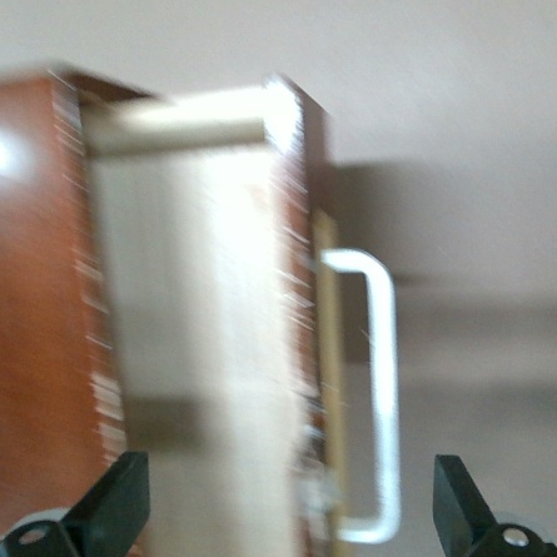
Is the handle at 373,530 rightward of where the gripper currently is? yes
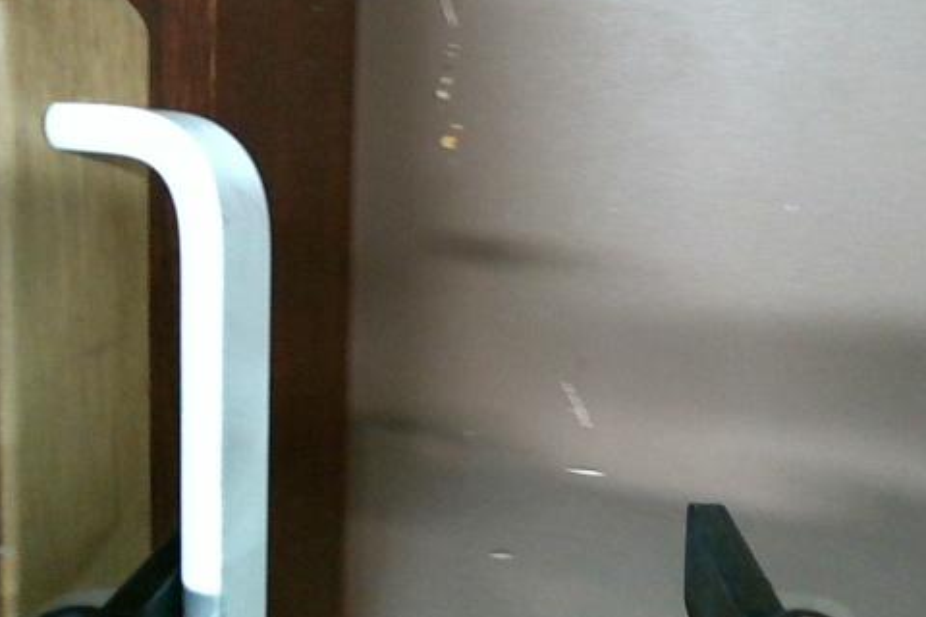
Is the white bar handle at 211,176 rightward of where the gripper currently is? no
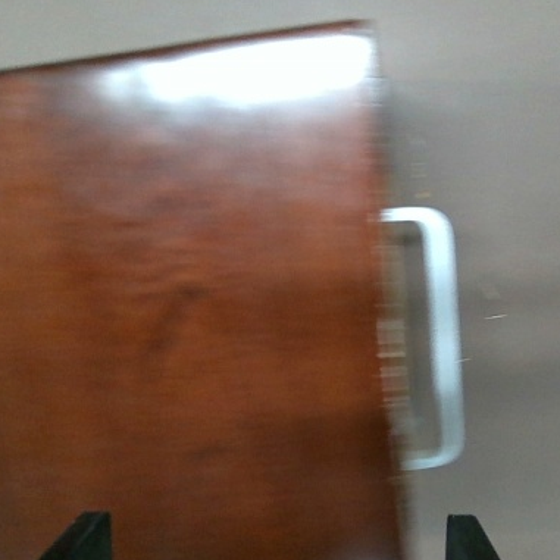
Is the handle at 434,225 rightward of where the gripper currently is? yes
